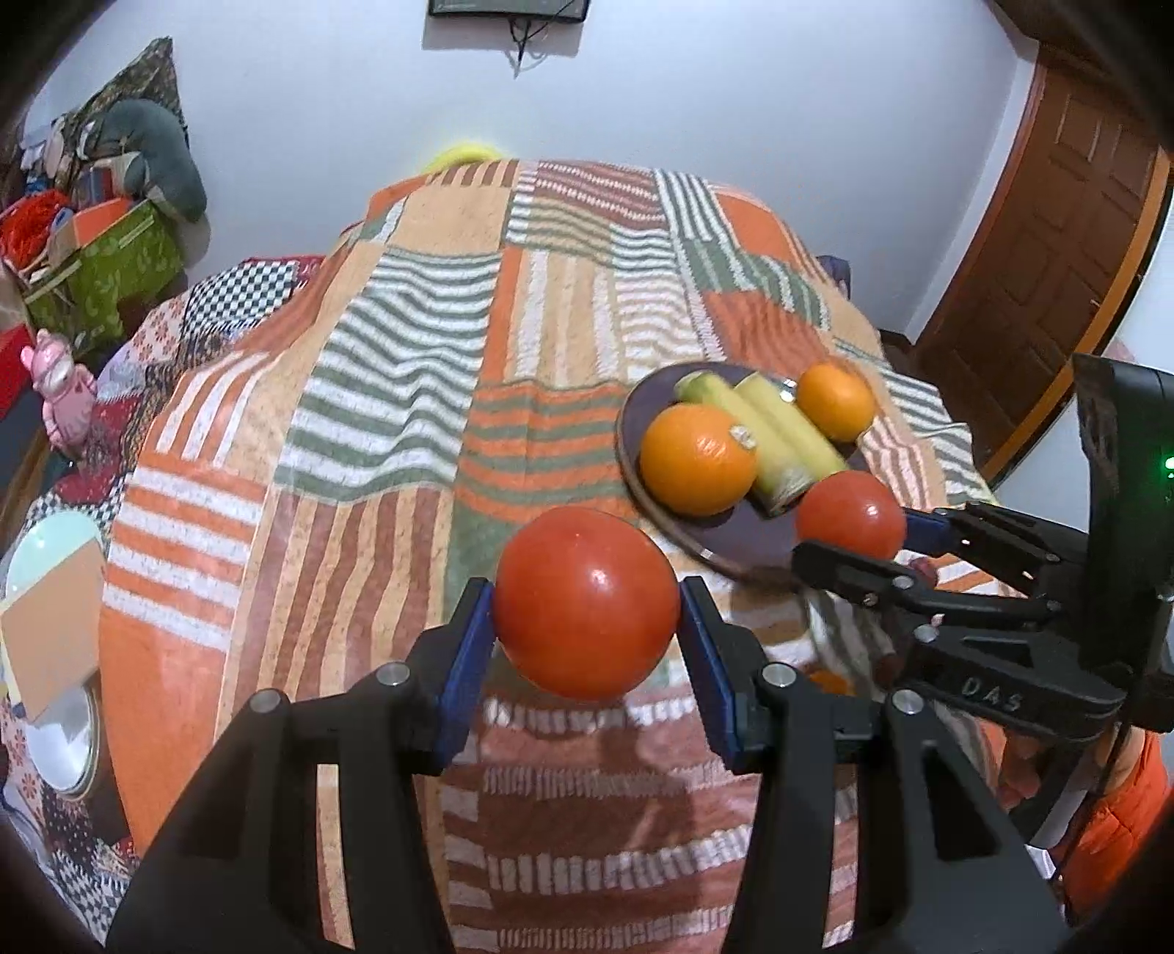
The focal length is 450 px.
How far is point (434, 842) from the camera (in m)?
0.127
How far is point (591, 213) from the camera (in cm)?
47.4
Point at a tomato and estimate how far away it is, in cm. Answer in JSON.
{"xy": [585, 594], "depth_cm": 9.5}
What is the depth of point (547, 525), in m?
0.109
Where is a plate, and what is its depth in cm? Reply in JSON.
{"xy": [748, 544], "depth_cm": 24.9}
